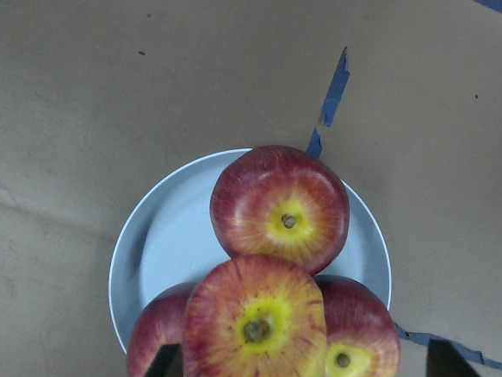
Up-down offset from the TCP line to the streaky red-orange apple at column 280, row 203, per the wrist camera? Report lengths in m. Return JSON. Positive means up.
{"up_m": 0.056}
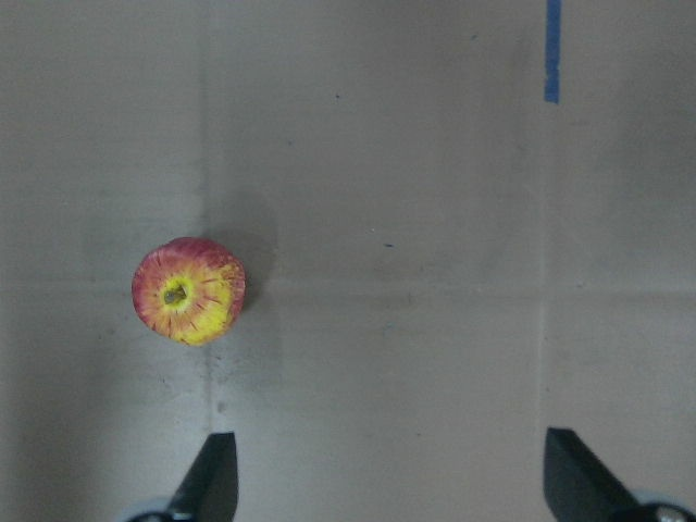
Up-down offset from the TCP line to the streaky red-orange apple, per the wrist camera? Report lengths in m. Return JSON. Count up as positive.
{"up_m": 0.029}
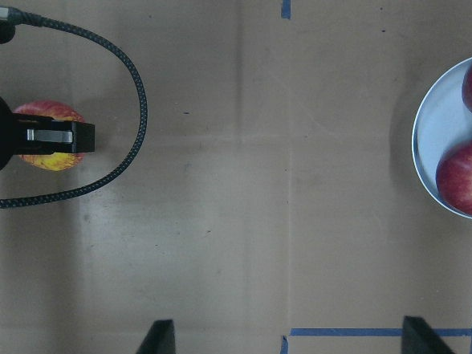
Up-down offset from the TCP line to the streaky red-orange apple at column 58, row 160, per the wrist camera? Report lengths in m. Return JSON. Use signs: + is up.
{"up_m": 0.068}
